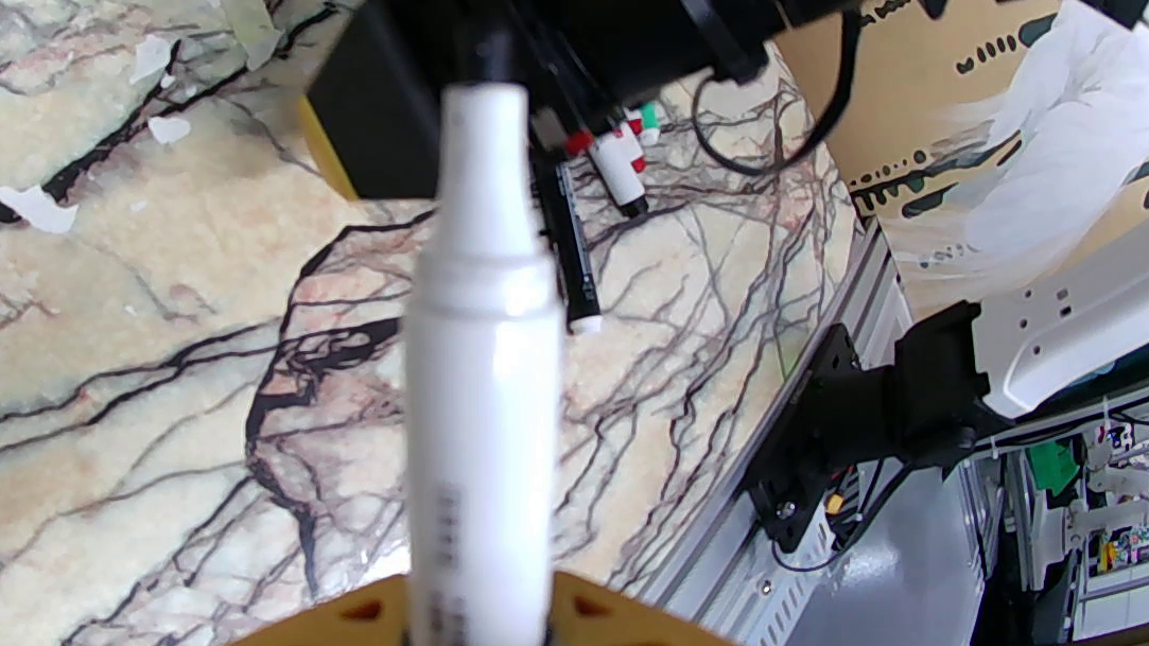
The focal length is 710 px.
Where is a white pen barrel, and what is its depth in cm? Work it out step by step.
Pixel: (486, 325)
Endpoints: (406, 423), (558, 423)
Apparent size = 558 − 406 = 152 px
Real size ≈ 1.3 cm
Depth = focal length × real size ÷ apparent size = 710 × 1.3 ÷ 152 = 6.1 cm
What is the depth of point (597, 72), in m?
0.18
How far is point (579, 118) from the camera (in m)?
0.17
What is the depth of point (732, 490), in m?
0.37
